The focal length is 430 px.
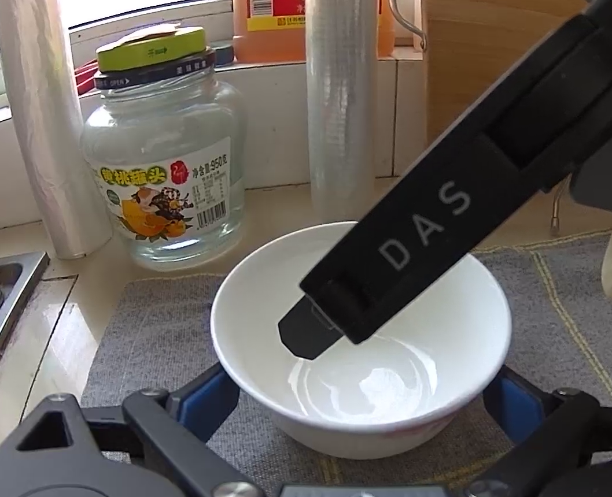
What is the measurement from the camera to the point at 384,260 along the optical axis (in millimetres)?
78

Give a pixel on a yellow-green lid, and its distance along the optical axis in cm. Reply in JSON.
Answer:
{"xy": [153, 51], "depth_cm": 21.9}

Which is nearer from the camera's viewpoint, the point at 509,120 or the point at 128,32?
the point at 509,120

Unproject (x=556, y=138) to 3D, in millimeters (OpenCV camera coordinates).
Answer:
(40, -19, 60)

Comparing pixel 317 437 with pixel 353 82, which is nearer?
pixel 317 437

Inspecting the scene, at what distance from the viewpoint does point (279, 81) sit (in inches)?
13.02

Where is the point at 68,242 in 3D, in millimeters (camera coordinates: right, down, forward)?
(-186, -6, 300)

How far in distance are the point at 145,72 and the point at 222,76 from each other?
11.1cm

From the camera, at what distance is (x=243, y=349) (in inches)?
6.25

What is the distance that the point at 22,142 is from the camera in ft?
0.839

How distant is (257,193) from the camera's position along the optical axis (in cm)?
37.0

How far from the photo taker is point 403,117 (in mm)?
356

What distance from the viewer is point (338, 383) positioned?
17.9 cm

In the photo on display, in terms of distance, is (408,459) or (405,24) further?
(405,24)

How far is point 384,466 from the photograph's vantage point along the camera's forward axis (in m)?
0.155

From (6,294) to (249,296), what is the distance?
0.766ft

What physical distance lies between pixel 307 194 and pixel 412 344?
7.87 inches

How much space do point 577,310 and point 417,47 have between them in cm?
28.2
